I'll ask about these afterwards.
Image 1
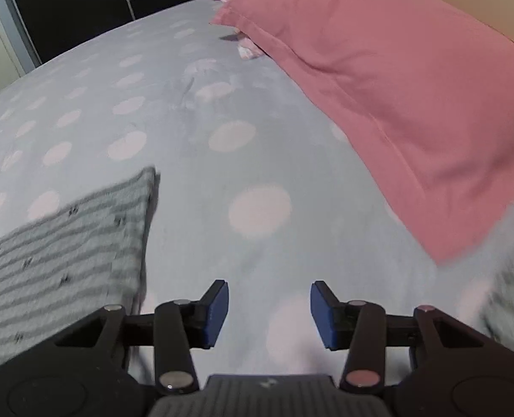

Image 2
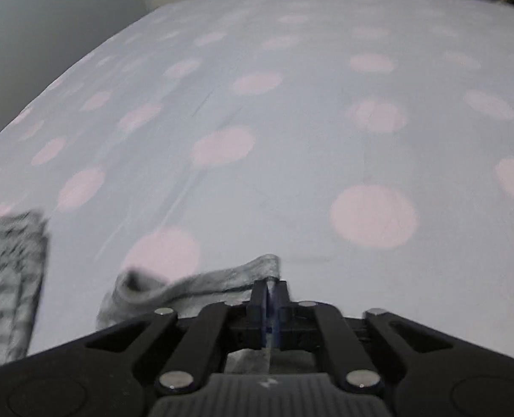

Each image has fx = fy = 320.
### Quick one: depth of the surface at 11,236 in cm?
28.6

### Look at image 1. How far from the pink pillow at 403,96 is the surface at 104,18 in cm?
197.7

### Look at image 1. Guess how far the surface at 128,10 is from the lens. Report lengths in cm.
156.9

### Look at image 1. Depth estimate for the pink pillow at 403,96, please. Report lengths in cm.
37.1

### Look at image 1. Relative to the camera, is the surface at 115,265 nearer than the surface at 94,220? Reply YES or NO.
YES

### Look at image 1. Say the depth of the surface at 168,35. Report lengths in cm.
84.0

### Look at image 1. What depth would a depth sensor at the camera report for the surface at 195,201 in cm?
38.8

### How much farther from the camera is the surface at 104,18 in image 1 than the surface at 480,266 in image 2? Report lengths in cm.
136.0

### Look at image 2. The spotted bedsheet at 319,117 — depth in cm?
34.5

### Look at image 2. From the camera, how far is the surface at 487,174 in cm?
24.8

